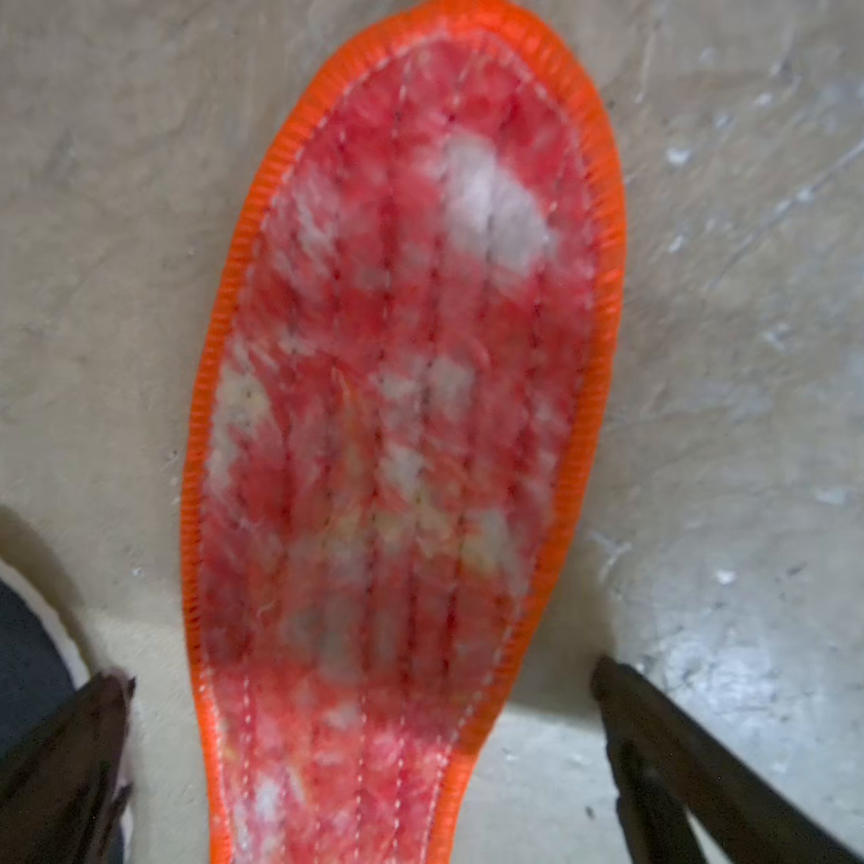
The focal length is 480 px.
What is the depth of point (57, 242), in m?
0.100
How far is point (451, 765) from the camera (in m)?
0.096
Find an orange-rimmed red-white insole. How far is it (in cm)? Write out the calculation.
Pixel: (407, 364)
Opposite edges: (195, 394), (585, 485)
Span in the image = √((585 − 195)² + (485 − 394)²) = 400 px
Actual span ≈ 7.2 cm
Depth = focal length × actual span / span in the image = 480 × 7.2 / 400 = 8.6 cm
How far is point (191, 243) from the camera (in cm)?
9.5
